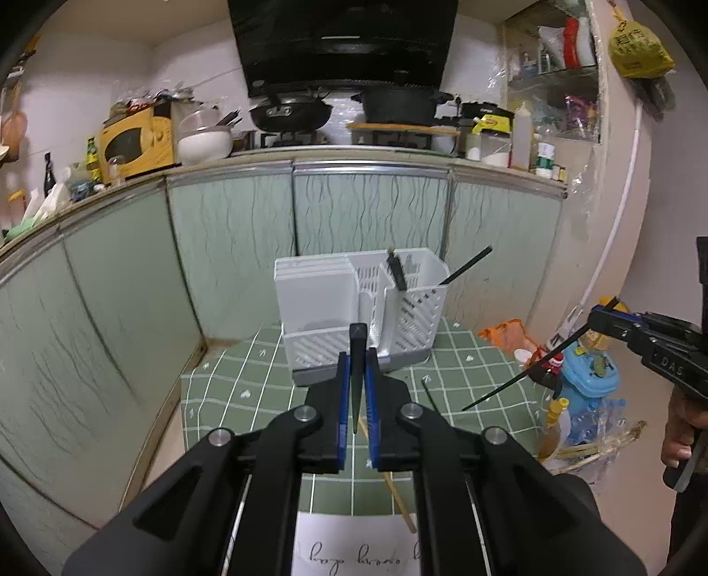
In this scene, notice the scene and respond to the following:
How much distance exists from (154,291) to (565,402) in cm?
130.7

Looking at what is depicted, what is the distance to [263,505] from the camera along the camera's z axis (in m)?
0.043

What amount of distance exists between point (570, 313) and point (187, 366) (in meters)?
1.418

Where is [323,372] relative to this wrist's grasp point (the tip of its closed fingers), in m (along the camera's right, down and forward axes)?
(-0.047, 0.084, 0.273)

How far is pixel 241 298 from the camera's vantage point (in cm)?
91.8

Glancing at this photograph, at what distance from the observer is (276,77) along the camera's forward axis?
902 mm

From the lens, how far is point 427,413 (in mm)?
75

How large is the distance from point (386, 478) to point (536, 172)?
3.183 feet

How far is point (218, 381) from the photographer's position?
39.8 cm

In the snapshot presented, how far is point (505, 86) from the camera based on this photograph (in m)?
0.893

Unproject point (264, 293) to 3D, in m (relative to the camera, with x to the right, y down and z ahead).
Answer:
(-0.311, -0.004, 0.906)

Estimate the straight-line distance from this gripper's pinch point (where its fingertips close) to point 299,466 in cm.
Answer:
7.1

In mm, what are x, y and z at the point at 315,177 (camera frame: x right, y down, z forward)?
(-110, -329, 706)

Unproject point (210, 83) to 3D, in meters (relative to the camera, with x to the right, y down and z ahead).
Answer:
(-0.743, -1.092, 0.939)

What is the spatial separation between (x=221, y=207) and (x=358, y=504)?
828 mm

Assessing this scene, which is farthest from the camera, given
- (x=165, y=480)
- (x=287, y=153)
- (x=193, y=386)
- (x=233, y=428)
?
(x=287, y=153)

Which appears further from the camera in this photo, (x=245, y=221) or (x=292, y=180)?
(x=245, y=221)

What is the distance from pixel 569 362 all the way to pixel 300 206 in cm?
101.5

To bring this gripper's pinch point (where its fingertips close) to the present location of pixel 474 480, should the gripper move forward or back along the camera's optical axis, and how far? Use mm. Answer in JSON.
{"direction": "back", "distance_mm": 71}

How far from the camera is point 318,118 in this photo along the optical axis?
2.778ft

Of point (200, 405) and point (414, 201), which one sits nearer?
point (200, 405)

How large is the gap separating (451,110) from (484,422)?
51.27 inches

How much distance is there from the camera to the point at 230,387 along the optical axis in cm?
39.3

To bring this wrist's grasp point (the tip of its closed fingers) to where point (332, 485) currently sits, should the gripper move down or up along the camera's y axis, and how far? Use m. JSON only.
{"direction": "down", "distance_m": 0.199}

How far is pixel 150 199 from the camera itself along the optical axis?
2.062ft

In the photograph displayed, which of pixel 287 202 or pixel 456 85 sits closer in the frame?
pixel 287 202

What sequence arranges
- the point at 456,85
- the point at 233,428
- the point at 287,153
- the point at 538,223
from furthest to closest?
1. the point at 456,85
2. the point at 538,223
3. the point at 287,153
4. the point at 233,428
